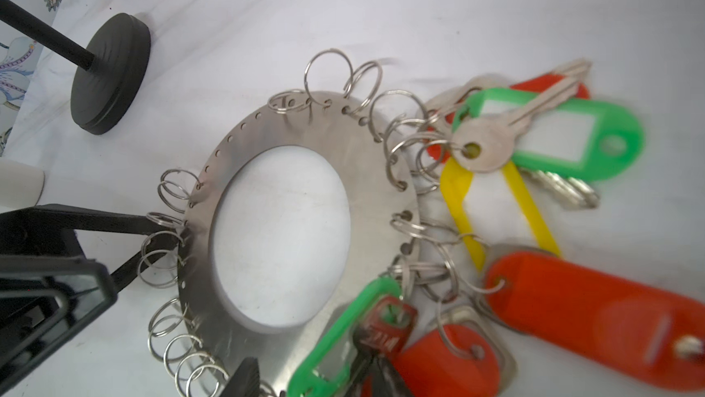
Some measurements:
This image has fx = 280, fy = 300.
After an up-down flip of the picture, where would the keys at column 484, row 149 sit relative to the slim green tag at column 338, row 344: left or right?
=> right
If the next step is backing off from the keys at column 484, row 149, which way, left or right in the camera image, should the gripper head?
=> left
